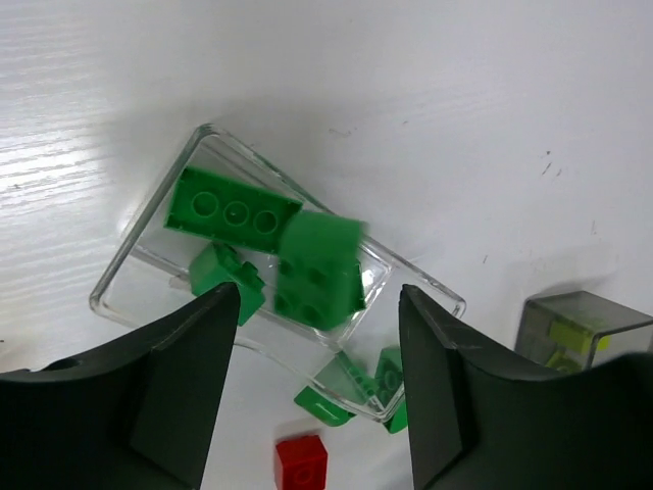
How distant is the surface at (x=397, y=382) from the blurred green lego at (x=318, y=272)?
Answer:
The vector from the blurred green lego at (x=318, y=272) to the surface at (x=397, y=382) has a length of 4.7 inches.
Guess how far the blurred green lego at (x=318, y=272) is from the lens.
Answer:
Measured from the camera, the blurred green lego at (x=318, y=272) is 7.8 inches away.
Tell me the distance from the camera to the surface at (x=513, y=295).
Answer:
In this image, the depth of the surface at (x=513, y=295) is roughly 12.7 inches.
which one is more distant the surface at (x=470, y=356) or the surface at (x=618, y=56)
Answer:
From the camera's viewpoint, the farther of the surface at (x=470, y=356) and the surface at (x=618, y=56) is the surface at (x=618, y=56).
